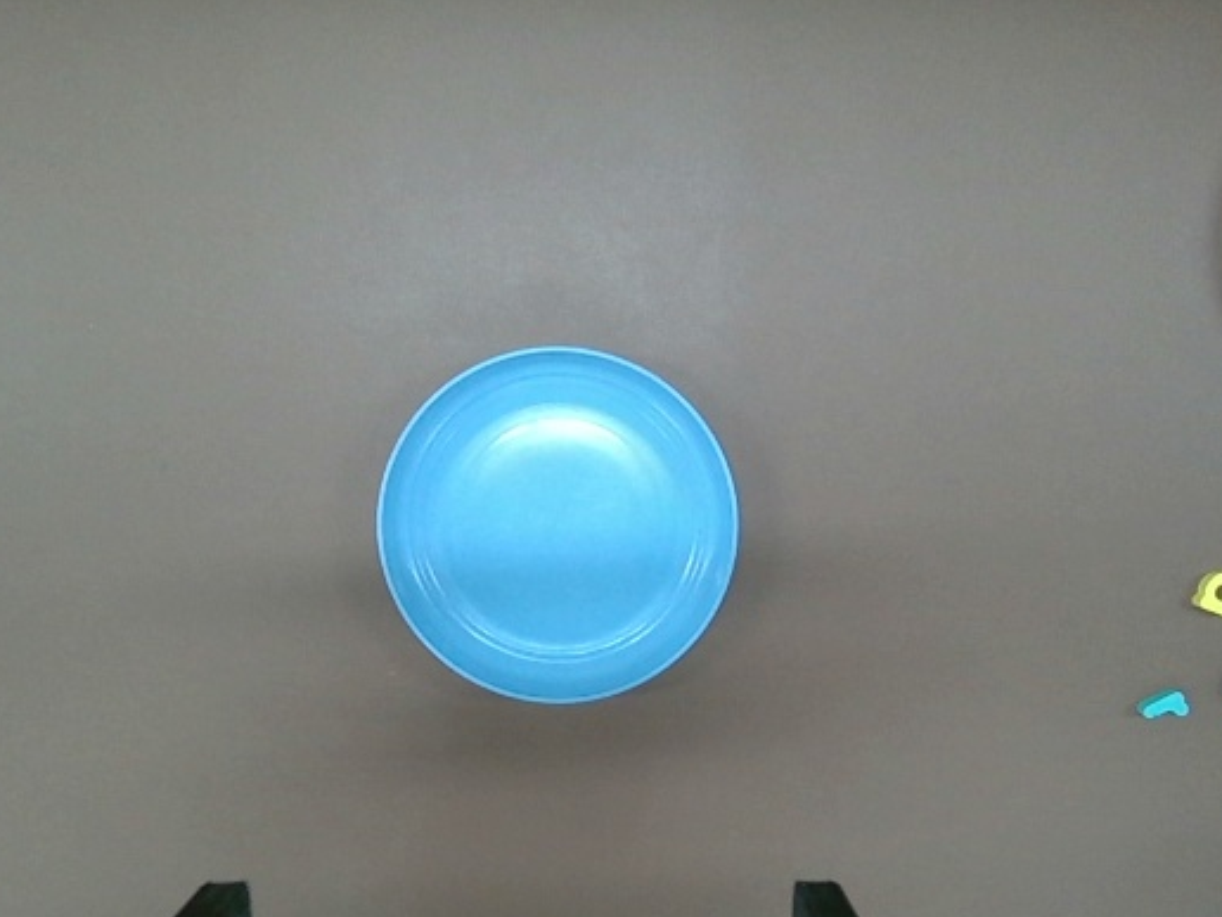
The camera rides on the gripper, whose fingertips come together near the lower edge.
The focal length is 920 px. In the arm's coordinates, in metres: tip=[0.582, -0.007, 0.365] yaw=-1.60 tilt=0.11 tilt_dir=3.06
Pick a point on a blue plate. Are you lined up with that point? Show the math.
Blue plate: pixel (557, 520)
Where the gripper would land: (568, 538)
Gap right in the picture ≈ -0.005 m
Gap up in the picture ≈ 0.011 m
Picture right, in the arm's axes = (cos(yaw), sin(yaw)) = (cos(-1.60), sin(-1.60)) = (-0.029, -1.000)
Picture up, in the arm's axes = (-sin(yaw), cos(yaw)) = (1.000, -0.029)
Move = gap right × picture right + gap up × picture up = -0.005 × (-0.029, -1.000) + 0.011 × (1.000, -0.029) = (0.011, 0.005) m
Goal = tip + move = (0.582, -0.007) + (0.011, 0.005) = (0.593, -0.002) m
Distance to move = √(0.011² + 0.005²) = 0.012 m
Lined up (within 0.02 m)? 0.012 < 0.02, so yes
